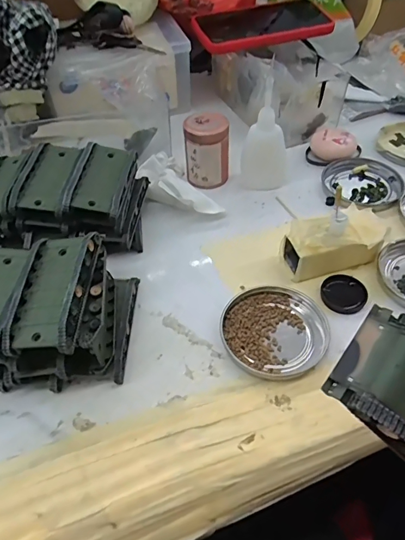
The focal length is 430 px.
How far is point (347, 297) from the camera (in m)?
0.343
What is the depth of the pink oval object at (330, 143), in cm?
47.0
